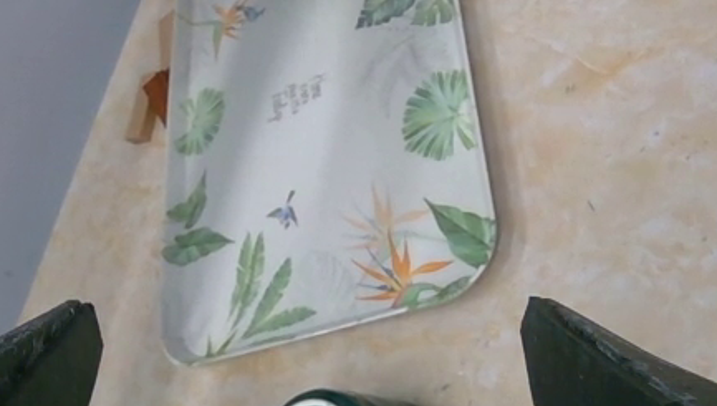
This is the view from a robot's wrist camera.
Operator: Depth to point column 572, row 350, please.
Robot: around 12.1 cm
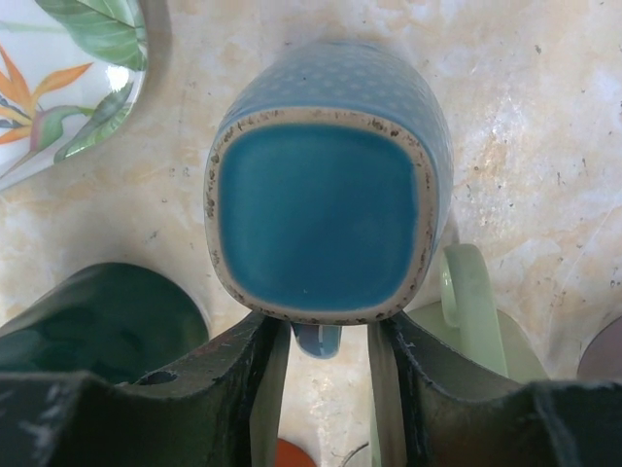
Operator: Depth to point column 519, row 431, please.
Robot: around 3.3 cm
